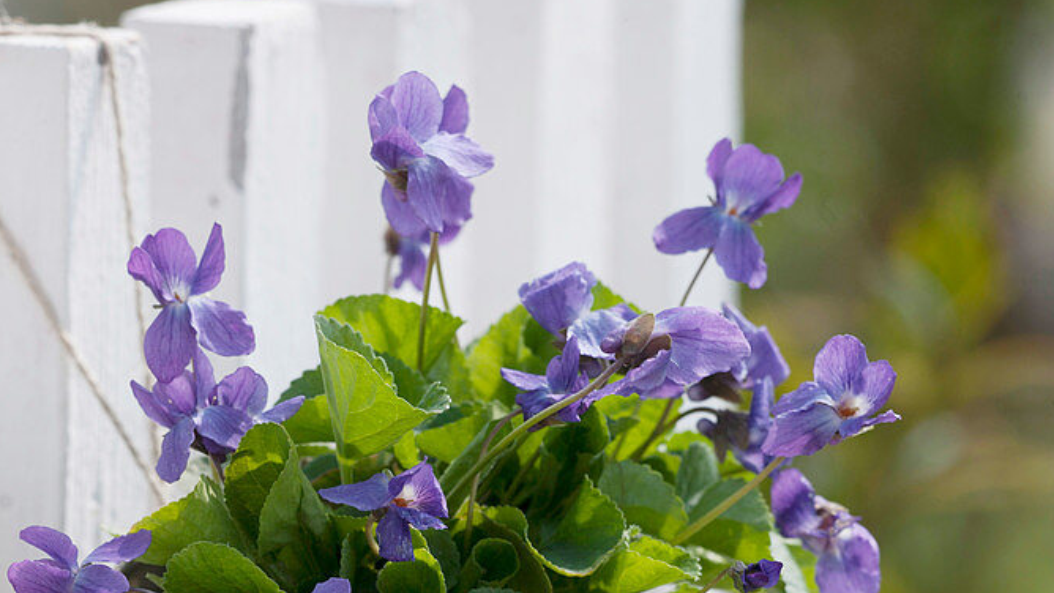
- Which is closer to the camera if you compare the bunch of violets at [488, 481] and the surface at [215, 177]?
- The bunch of violets at [488, 481].
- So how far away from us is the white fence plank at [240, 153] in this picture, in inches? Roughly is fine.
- 20 in.
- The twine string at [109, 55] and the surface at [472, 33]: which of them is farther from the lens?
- The surface at [472, 33].
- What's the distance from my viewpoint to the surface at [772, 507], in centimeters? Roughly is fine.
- 46 cm.
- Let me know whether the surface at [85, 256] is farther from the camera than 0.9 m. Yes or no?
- No.
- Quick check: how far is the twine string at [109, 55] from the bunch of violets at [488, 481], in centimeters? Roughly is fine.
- 10 cm.
